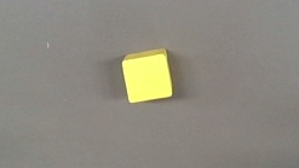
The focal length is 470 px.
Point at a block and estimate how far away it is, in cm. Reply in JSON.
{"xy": [147, 76], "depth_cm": 52.5}
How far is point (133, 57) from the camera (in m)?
0.54
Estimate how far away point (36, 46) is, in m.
0.58
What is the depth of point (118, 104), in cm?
58.3
